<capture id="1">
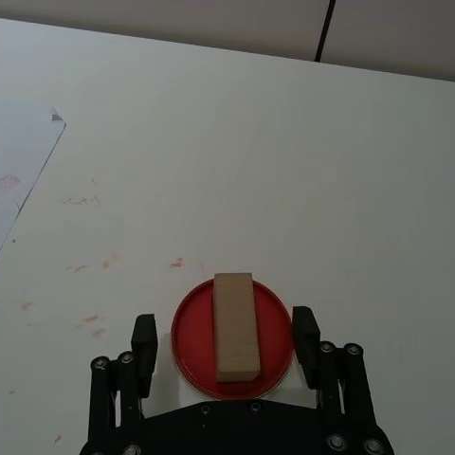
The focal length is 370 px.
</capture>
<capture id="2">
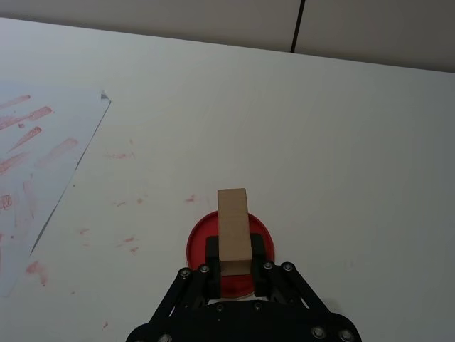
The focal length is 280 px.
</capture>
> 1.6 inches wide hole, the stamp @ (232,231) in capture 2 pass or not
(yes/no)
yes
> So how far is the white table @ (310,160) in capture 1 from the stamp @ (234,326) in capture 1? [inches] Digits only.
5.9
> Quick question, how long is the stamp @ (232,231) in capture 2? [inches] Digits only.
2.0
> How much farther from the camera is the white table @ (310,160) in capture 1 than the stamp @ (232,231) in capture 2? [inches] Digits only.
4.4
